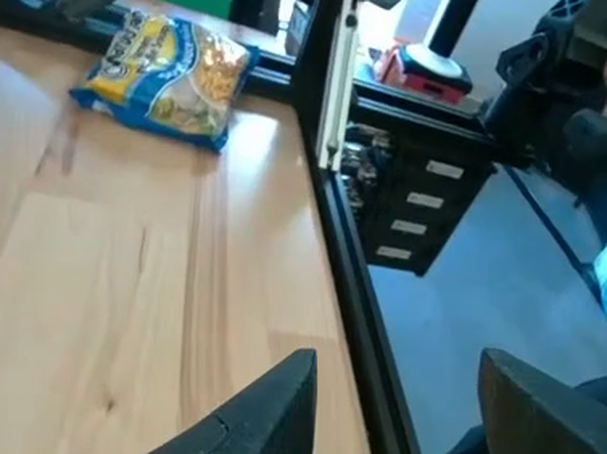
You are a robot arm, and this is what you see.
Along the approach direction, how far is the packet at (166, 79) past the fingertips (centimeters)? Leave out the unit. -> 32.6
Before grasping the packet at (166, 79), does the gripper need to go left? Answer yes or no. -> yes
